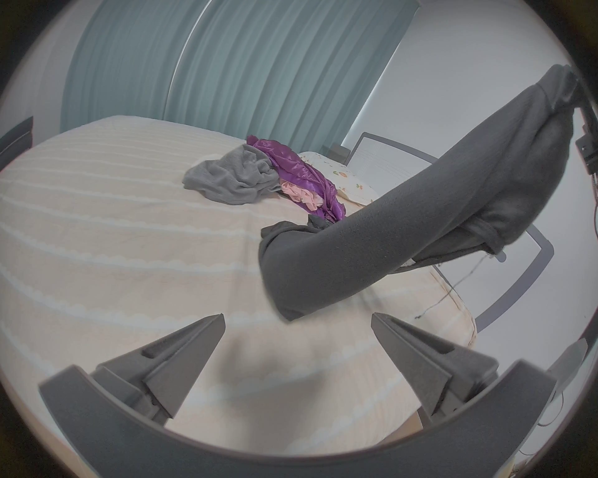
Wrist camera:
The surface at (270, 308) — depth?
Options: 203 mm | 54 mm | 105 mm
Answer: 203 mm
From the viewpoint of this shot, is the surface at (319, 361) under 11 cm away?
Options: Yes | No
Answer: No
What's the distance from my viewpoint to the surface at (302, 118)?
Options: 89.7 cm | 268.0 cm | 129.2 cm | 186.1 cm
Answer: 129.2 cm
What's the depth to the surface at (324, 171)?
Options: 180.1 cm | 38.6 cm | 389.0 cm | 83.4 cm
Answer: 83.4 cm
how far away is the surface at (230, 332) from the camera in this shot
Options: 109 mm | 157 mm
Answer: 157 mm
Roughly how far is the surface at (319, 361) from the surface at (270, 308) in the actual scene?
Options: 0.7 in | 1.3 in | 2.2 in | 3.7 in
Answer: 3.7 in
